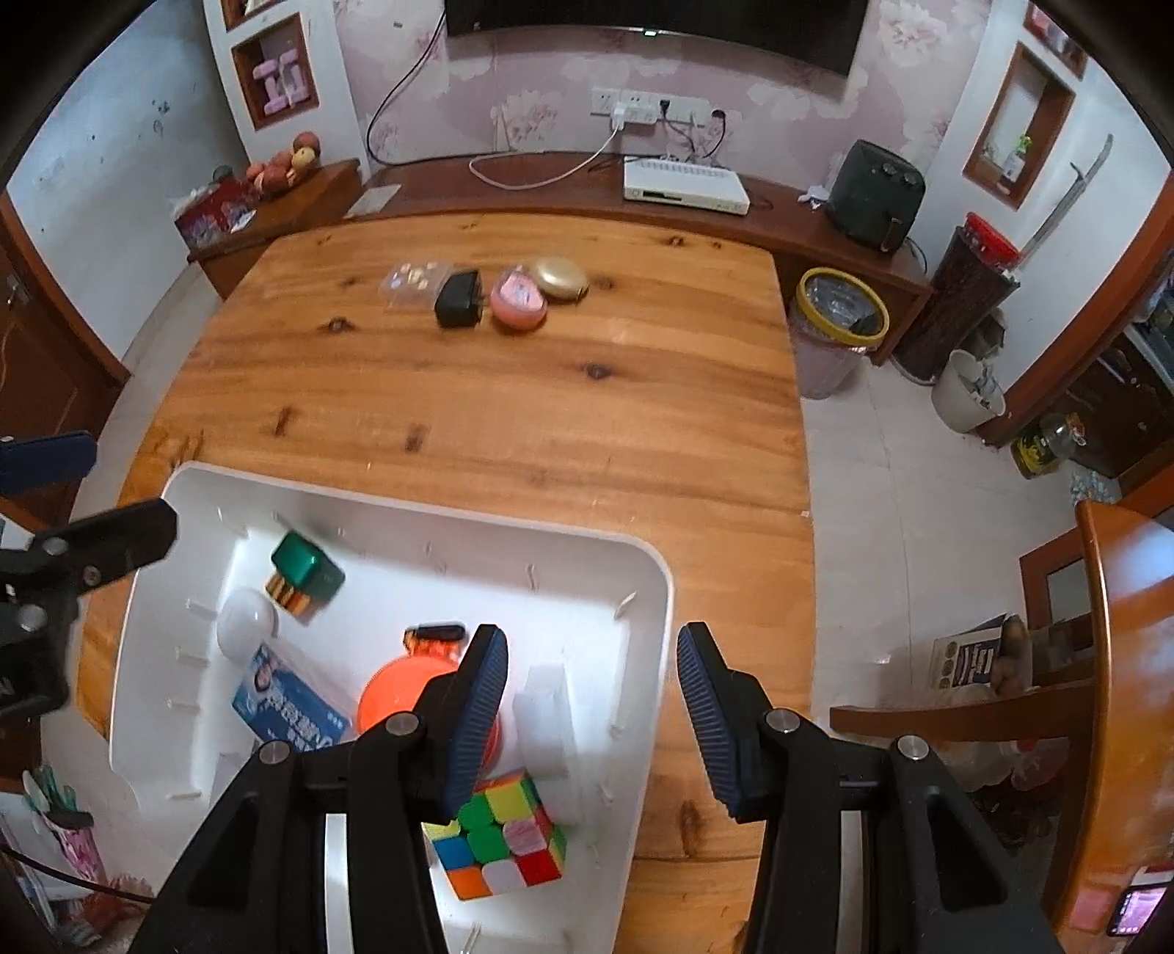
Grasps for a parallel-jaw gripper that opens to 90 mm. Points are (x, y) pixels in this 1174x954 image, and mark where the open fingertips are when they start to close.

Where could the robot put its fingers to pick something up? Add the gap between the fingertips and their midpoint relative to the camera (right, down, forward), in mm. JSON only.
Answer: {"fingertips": [[411, 322], [468, 268]], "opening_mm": 85, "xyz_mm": [-138, -203, 355]}

